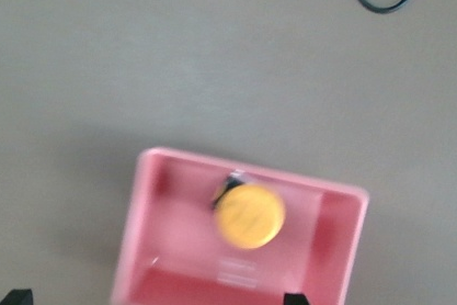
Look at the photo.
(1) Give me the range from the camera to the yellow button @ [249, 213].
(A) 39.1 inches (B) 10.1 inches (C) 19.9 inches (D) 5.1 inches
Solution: (B)
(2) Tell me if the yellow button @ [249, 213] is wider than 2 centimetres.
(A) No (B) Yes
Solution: (B)
